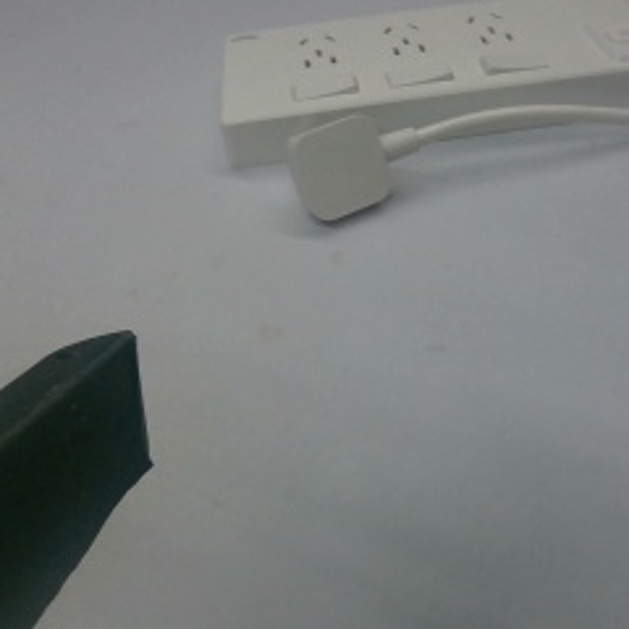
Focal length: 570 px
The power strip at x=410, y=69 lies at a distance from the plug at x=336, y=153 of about 7 centimeters.
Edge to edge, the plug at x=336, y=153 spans 4 centimeters.
